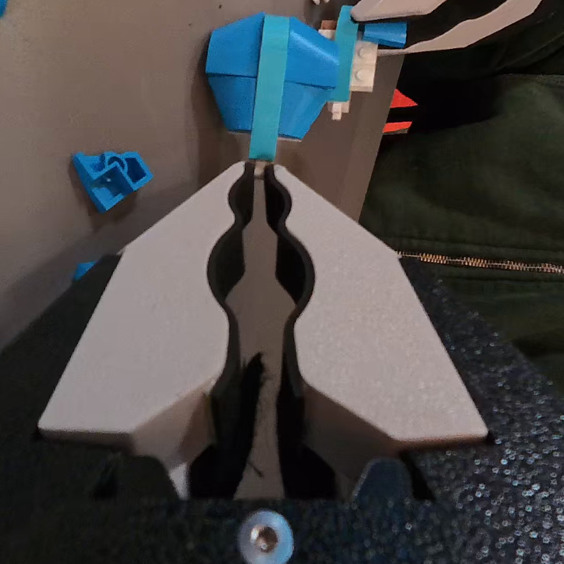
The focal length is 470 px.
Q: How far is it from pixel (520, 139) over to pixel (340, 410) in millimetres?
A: 317 millimetres.
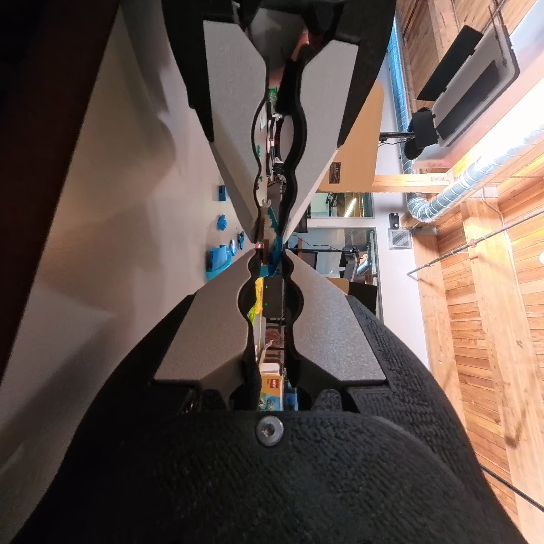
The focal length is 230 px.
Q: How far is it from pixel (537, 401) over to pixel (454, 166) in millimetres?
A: 2796 millimetres.
